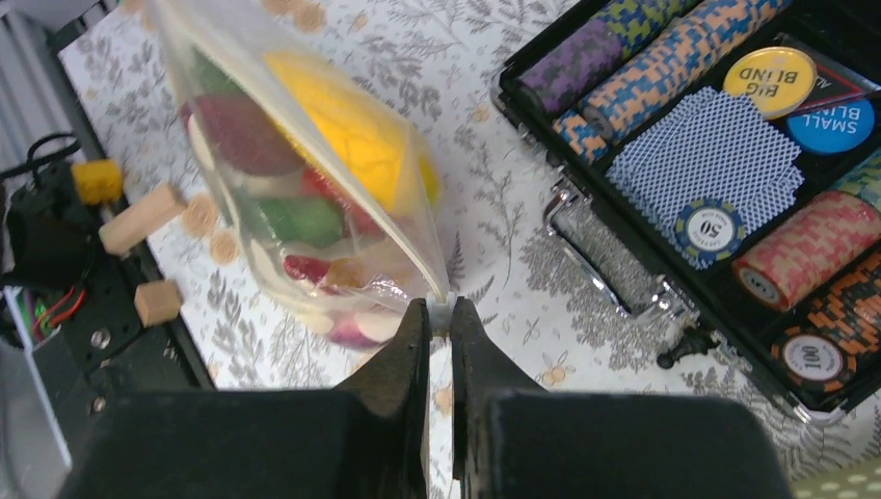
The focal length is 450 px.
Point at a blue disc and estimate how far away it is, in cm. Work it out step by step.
Pixel: (827, 130)
Opposite edges: (828, 108), (839, 152)
Apparent size = √((839 − 828)² + (152 − 108)²) = 45 px
Real size ≈ 3.0 cm
Distance from the camera = focal length × real size ÷ apparent size = 450 × 3.0 ÷ 45 = 30.0 cm
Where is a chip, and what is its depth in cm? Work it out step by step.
Pixel: (711, 228)
Opposite edges: (692, 203), (728, 257)
Apparent size = √((728 − 692)² + (257 − 203)²) = 65 px
Real size ≈ 4.0 cm
Distance from the camera = focal length × real size ÷ apparent size = 450 × 4.0 ÷ 65 = 27.7 cm
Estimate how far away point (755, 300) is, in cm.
28.4
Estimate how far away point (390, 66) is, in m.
0.382
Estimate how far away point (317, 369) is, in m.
0.346
